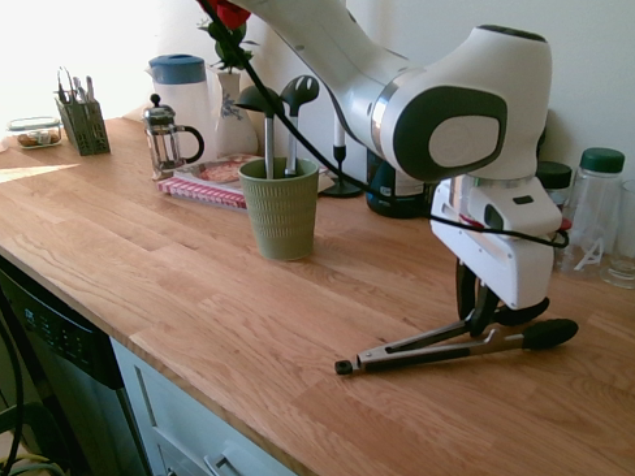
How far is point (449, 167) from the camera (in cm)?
45.5
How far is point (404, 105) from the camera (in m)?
0.43
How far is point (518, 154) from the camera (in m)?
0.50
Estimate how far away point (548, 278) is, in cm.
51.7
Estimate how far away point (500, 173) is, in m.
0.50
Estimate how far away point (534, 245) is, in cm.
50.1
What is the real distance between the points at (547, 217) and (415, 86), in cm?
17.7
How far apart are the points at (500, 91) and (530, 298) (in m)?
0.20
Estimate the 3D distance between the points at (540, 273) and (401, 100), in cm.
21.6
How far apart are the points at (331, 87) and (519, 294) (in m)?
0.28
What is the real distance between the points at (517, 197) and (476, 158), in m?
0.07
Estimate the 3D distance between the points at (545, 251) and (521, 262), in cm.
2.9
